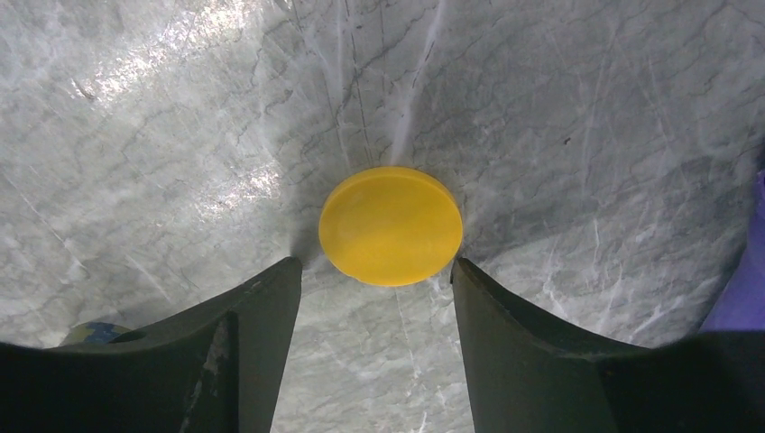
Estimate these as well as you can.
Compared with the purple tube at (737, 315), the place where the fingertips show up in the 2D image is higher.
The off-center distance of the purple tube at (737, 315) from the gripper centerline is 13.1 centimetres to the right.
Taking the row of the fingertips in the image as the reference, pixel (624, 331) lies below it.
